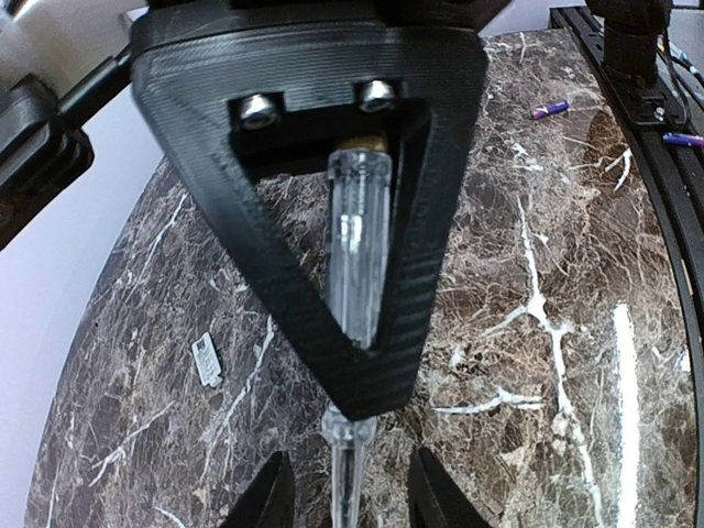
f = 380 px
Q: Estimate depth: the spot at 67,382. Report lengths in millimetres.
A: In camera coordinates, the spot at 67,382 has a depth of 417 mm.
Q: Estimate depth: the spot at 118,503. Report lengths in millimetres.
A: In camera coordinates, the spot at 118,503 has a depth of 283 mm.
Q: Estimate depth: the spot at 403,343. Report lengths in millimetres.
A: In camera coordinates, the spot at 403,343 has a depth of 74 mm.
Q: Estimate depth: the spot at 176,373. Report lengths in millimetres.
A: In camera coordinates, the spot at 176,373 has a depth of 341 mm.
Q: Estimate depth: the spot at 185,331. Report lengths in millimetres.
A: In camera coordinates, the spot at 185,331 has a depth of 367 mm.
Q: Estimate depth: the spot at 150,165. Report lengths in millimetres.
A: In camera coordinates, the spot at 150,165 has a depth of 644 mm.
